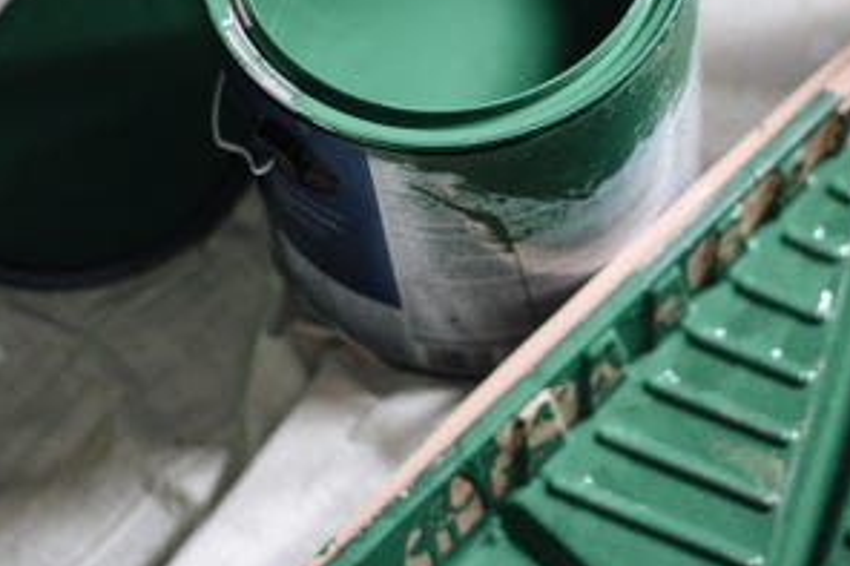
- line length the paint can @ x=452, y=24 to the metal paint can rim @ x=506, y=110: 52 millimetres.
